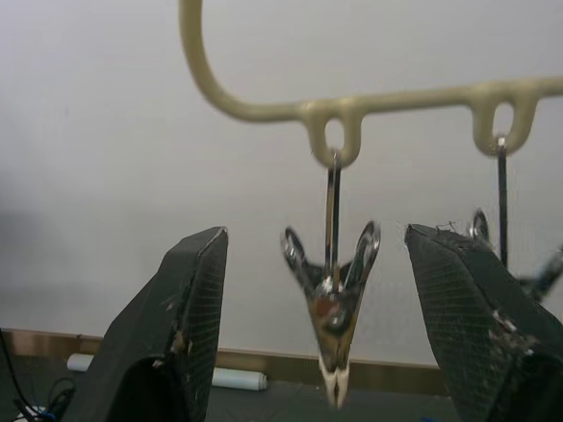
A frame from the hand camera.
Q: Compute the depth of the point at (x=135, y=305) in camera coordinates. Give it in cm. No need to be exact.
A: 7
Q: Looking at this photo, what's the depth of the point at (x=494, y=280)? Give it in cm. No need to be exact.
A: 7
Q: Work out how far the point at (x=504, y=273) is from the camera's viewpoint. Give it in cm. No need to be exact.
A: 7
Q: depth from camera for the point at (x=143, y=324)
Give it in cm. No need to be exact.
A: 6
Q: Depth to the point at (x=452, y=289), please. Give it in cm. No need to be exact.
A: 8
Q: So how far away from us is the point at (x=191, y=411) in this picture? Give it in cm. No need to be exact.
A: 7
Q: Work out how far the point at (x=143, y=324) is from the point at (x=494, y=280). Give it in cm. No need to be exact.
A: 6
